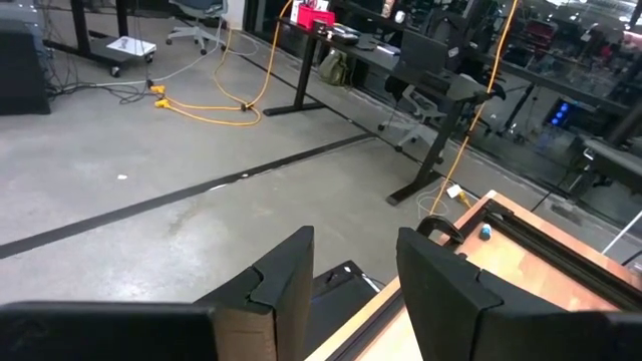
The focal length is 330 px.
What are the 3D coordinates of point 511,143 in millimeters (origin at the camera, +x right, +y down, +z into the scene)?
(2025, -432, 3492)

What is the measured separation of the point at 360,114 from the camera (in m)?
3.40

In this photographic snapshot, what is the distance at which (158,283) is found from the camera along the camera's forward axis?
1.31m

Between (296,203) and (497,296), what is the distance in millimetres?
1910

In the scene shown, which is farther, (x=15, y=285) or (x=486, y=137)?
(x=486, y=137)

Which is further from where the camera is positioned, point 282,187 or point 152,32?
point 152,32

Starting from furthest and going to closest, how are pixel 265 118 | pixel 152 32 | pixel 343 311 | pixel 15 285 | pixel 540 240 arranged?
pixel 152 32, pixel 265 118, pixel 15 285, pixel 343 311, pixel 540 240

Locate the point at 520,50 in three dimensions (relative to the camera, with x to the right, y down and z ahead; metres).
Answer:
(1.976, -1.343, 3.239)

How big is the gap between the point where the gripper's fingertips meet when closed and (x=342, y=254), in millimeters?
1643

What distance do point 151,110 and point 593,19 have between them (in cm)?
390.9

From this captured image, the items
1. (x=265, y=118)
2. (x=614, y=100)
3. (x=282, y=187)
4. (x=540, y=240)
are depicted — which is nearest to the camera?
(x=540, y=240)

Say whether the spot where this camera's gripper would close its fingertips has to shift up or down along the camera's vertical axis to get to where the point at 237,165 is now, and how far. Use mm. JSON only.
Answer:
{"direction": "up", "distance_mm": 135}

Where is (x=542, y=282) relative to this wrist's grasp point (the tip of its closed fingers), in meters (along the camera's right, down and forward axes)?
(0.394, 0.163, 0.485)

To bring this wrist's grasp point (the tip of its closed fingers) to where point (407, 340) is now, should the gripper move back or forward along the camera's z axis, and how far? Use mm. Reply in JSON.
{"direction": "forward", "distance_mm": 313}

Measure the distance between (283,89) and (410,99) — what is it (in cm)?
133.3

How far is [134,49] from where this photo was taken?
2882 millimetres

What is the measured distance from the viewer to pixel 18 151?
5.585 ft

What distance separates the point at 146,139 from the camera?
207.9 centimetres

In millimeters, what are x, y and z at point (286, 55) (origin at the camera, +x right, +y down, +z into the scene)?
(-522, -1772, 4476)

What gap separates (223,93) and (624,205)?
377.3 cm

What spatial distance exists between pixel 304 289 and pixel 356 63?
4006 millimetres

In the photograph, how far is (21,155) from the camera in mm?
1689

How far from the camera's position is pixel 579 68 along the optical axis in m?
3.07

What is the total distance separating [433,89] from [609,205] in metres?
2.33

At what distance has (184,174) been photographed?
1.90 meters

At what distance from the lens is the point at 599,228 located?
2.71 metres

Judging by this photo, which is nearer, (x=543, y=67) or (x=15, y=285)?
(x=15, y=285)
